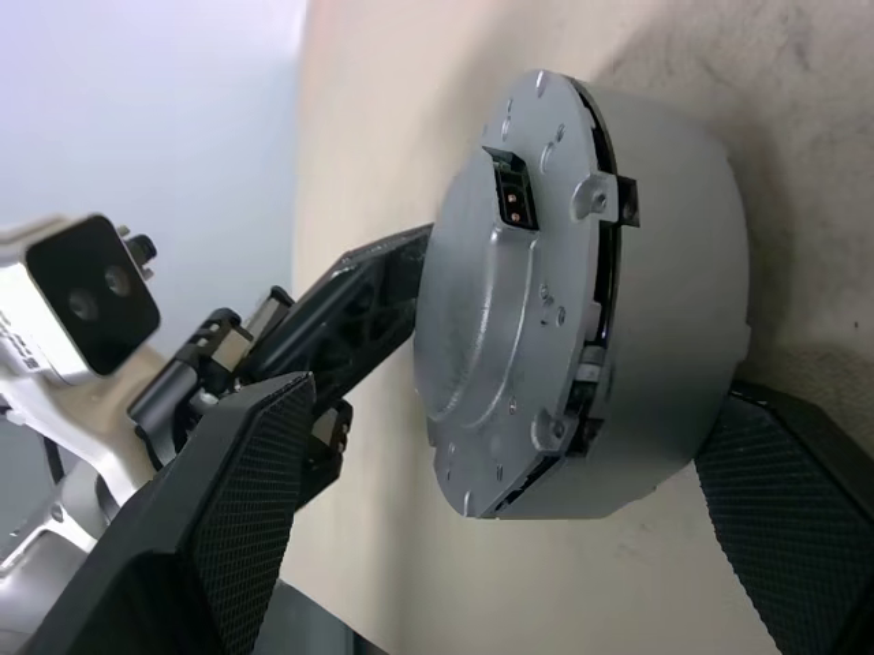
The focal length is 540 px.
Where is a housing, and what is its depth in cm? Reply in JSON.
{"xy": [656, 329], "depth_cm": 7.4}
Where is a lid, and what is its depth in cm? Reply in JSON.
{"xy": [499, 343], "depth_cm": 9.2}
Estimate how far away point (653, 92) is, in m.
0.115
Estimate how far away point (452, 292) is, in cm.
10.9
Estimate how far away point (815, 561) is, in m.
0.065
